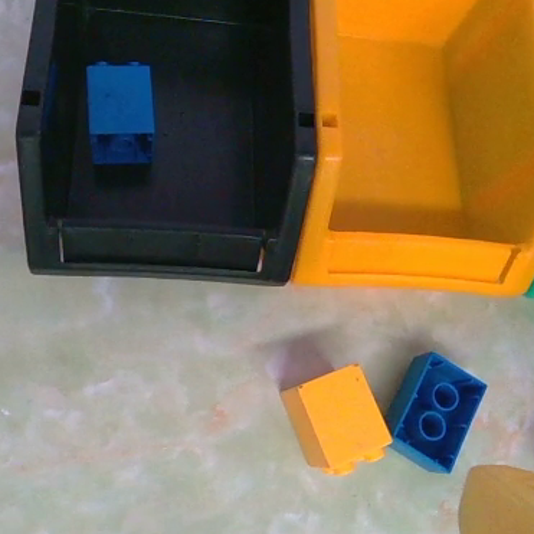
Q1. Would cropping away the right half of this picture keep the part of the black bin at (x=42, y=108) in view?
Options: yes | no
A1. yes

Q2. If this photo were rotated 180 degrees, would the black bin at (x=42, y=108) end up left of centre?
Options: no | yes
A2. no

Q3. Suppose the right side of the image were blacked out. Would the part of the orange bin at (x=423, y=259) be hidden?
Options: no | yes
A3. yes

